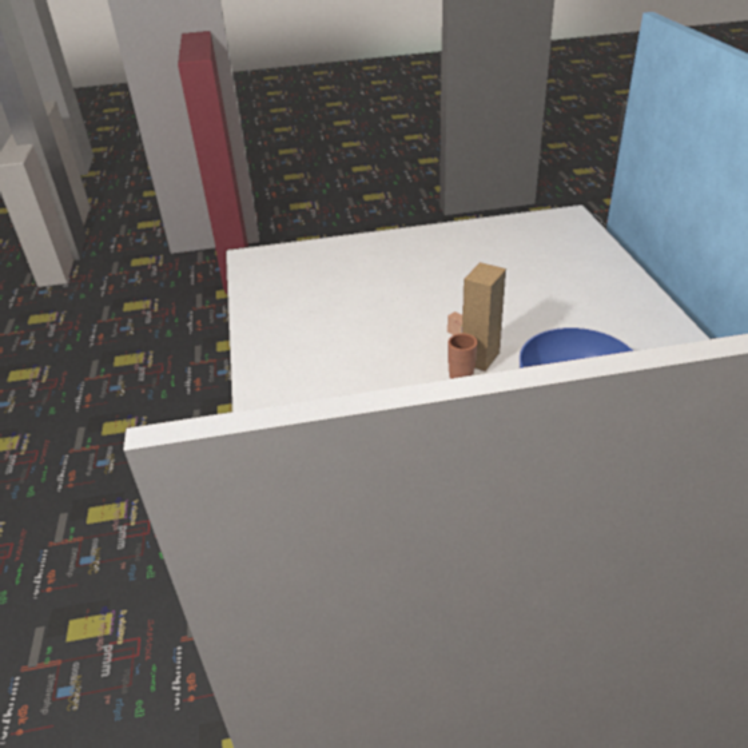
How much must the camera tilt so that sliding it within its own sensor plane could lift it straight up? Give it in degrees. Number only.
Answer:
38
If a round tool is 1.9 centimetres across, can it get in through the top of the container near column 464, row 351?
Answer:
Yep.
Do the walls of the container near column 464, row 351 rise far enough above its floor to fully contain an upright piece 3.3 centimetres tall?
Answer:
Yep.
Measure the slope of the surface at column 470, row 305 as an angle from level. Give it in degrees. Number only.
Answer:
90
